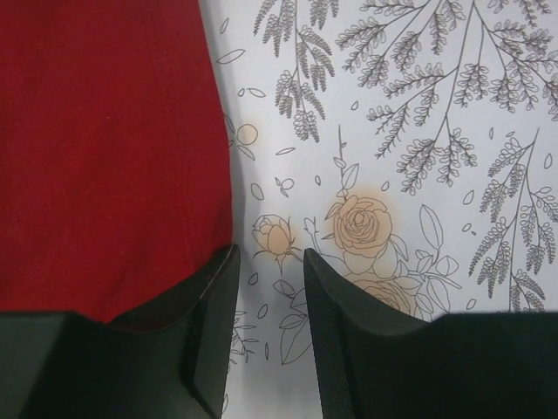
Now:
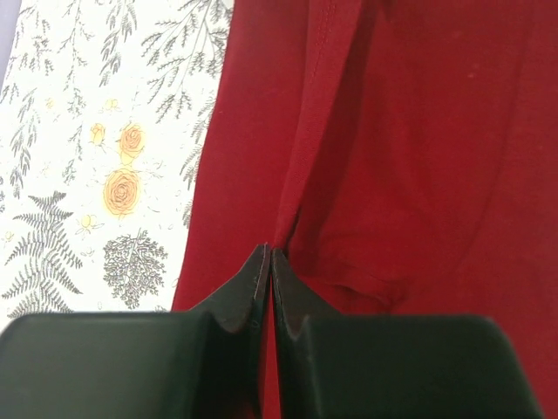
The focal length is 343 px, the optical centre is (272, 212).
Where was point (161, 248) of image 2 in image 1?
out of view
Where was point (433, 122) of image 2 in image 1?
out of view
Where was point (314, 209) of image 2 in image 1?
out of view
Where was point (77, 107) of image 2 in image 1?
out of view
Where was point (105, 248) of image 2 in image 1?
out of view
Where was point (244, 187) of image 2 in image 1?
out of view
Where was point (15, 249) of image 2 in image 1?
out of view
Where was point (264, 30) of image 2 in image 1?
out of view
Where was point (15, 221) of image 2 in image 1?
out of view
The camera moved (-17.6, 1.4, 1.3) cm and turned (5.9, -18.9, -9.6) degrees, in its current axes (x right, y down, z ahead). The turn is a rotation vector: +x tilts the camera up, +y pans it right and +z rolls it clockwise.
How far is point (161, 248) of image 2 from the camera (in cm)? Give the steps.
Match in image 1: out of view, so can't triangulate
Estimated depth ≈ 24.9 cm
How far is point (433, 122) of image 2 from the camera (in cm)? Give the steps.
Match in image 1: out of view, so can't triangulate
Estimated depth ≈ 17.8 cm
